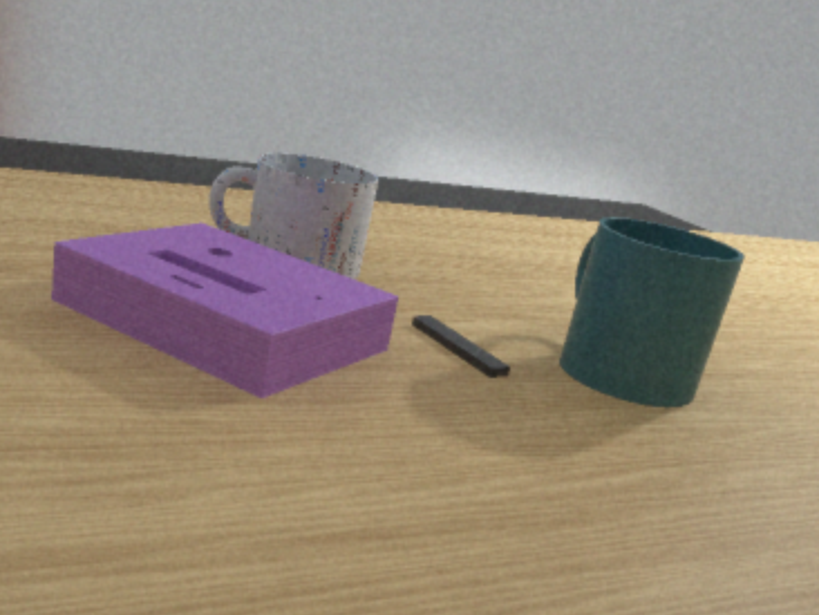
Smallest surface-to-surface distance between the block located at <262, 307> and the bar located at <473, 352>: 4 cm
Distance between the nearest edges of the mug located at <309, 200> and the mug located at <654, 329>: 14 cm
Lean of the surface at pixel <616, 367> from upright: 0°
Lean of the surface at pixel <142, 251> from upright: 89°
